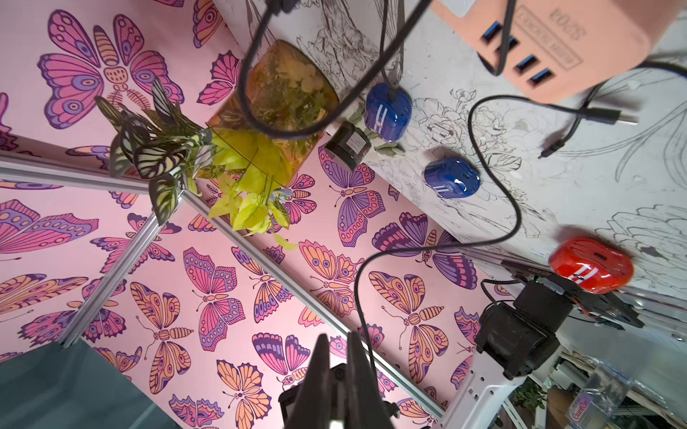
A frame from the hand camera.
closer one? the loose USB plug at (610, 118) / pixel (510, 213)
the loose USB plug at (610, 118)
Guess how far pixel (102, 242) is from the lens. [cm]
63.8 centimetres
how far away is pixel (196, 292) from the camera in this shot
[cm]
75.3 centimetres
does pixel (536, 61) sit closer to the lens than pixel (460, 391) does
yes
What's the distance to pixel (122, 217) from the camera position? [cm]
64.4 centimetres
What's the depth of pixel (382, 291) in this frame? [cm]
73.5 centimetres
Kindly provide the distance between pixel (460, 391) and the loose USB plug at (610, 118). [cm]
44.3 centimetres
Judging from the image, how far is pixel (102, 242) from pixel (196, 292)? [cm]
26.9 centimetres
